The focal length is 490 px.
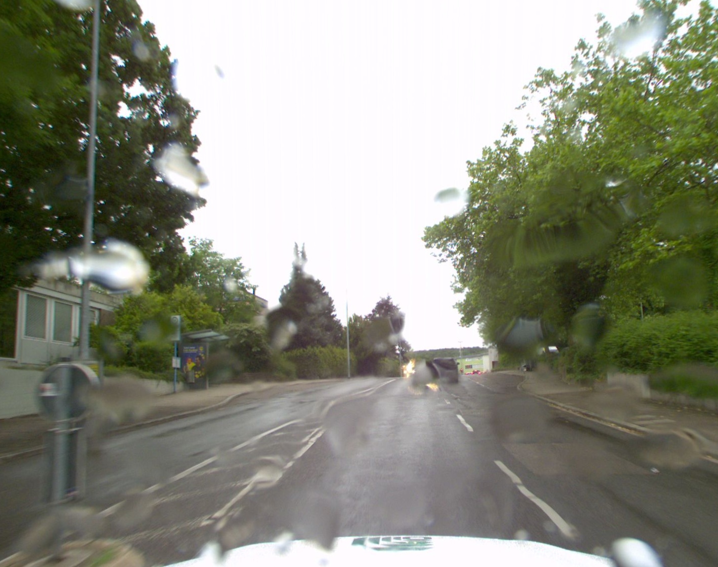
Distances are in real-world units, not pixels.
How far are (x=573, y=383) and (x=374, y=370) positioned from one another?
5305cm

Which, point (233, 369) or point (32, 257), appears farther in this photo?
point (233, 369)

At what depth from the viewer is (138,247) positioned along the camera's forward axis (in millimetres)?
15142

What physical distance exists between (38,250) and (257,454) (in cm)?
989

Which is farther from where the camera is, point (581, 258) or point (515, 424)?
point (581, 258)

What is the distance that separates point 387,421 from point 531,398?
7.64m

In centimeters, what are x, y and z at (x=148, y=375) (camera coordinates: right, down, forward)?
(-861, 384, 2032)

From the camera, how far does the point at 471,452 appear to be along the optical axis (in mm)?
7239

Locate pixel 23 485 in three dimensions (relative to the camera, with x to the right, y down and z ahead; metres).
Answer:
(-4.24, 2.55, 6.16)

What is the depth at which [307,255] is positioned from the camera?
50.1 metres

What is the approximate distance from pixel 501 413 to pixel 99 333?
18.4 meters

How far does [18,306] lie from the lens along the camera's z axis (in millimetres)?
21001

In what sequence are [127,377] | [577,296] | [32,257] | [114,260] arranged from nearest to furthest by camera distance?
[32,257] → [114,260] → [127,377] → [577,296]

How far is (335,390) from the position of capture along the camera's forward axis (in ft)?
80.2

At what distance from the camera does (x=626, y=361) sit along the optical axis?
15303 mm

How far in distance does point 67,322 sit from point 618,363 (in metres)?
23.6

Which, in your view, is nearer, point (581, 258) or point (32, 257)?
point (32, 257)

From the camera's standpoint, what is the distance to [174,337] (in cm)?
2237

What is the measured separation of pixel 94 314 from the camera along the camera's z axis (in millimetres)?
25318

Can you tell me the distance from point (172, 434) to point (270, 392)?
14226 mm

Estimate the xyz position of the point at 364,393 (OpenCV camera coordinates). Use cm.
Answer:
(29, 497, 2182)

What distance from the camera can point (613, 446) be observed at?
7.68 meters

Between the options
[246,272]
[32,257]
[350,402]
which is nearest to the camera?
[32,257]
